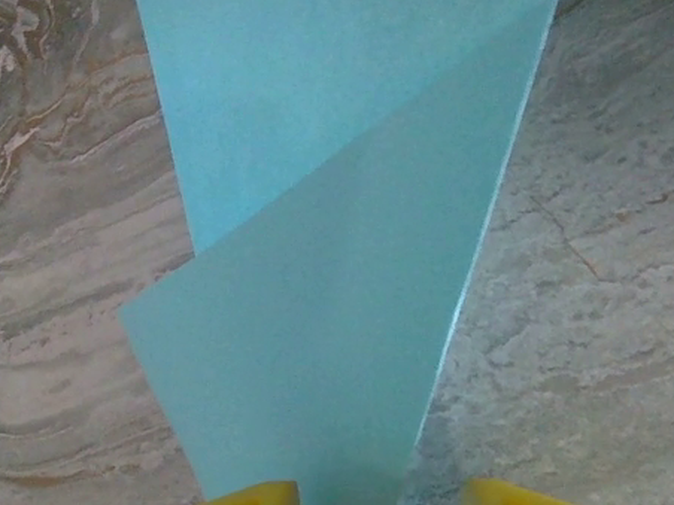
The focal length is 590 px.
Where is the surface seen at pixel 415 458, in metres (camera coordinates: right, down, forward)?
(0.016, 0.043, 0.118)

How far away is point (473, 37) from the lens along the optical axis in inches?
4.97

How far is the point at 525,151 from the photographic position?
4.74 inches

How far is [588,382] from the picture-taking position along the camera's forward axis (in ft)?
0.362

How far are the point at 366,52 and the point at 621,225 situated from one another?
66 millimetres

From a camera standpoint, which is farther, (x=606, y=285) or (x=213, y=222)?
(x=213, y=222)

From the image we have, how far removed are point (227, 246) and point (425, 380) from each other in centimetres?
5.5

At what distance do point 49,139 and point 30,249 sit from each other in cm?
2.9

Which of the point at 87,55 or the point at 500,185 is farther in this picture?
the point at 87,55

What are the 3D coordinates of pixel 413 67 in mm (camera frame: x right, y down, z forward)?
(17, -40, 129)

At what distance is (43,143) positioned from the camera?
0.157m

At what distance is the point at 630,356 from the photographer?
0.109 meters

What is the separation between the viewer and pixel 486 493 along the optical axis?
0.261 ft

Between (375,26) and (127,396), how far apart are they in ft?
0.339

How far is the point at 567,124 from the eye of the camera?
0.119 metres

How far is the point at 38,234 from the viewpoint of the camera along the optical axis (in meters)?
0.154

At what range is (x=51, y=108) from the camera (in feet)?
0.518

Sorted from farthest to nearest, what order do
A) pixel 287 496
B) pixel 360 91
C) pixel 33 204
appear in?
1. pixel 33 204
2. pixel 360 91
3. pixel 287 496

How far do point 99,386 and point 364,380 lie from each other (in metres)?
0.067

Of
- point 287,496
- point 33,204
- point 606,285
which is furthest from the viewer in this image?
point 33,204

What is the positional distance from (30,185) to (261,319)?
75 mm

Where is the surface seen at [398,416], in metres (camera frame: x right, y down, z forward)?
(0.013, 0.034, 0.119)

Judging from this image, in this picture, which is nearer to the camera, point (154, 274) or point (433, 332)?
point (433, 332)
